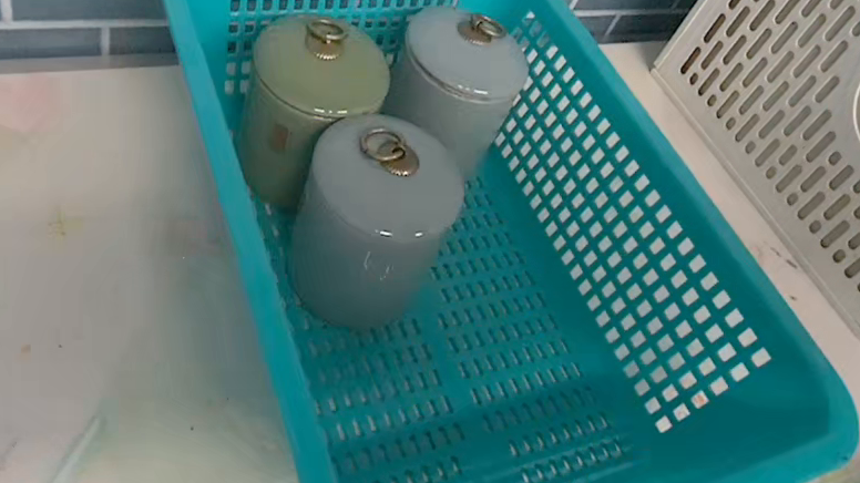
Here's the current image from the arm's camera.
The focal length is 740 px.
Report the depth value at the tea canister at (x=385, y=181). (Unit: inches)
14.7 in

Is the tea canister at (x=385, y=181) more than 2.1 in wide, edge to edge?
yes

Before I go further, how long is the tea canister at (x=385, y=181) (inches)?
4.5 in

